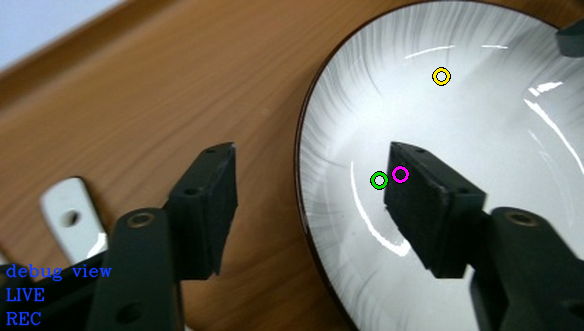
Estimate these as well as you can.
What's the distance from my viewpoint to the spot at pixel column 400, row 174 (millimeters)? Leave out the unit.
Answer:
94
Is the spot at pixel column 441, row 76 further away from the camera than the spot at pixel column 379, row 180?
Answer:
Yes
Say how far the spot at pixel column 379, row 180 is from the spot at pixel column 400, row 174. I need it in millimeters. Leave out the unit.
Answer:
36
